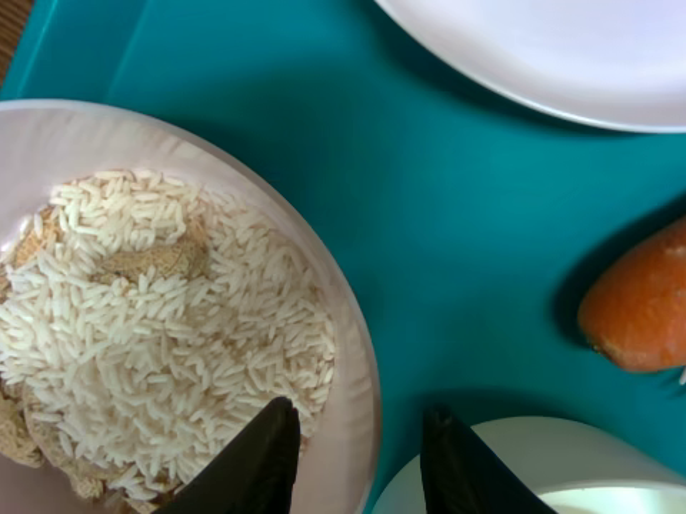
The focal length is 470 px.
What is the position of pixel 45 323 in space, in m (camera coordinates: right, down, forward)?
(-0.072, 0.016, 0.115)

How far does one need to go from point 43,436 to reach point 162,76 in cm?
9.6

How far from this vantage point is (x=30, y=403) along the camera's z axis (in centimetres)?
11.6

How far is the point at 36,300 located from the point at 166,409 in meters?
0.041

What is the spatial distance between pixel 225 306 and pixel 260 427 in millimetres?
45

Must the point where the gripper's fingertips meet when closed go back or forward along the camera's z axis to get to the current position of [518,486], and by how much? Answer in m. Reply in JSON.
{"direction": "back", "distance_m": 0.035}

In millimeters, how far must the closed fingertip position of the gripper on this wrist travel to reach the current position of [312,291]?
39

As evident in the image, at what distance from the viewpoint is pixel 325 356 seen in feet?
0.409

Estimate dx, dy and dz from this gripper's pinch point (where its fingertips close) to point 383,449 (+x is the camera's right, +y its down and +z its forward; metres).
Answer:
(0.010, 0.026, 0.049)

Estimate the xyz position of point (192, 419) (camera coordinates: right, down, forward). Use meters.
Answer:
(-0.037, 0.040, 0.115)

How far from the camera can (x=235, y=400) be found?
11.8 cm

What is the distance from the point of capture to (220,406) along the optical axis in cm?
11.7

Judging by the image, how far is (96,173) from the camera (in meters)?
0.118

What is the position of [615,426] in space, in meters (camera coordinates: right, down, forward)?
(0.084, 0.052, 0.139)

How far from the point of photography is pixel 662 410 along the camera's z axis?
13.7cm

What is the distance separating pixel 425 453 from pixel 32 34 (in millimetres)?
129

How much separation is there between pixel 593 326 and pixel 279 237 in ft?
0.277

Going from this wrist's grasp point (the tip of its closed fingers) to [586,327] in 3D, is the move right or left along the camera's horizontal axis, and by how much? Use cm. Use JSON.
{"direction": "right", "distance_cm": 6.1}

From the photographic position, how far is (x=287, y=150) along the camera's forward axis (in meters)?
0.129

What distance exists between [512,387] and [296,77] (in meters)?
0.109

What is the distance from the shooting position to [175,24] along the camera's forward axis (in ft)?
0.408

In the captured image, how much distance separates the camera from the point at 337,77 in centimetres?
12.5
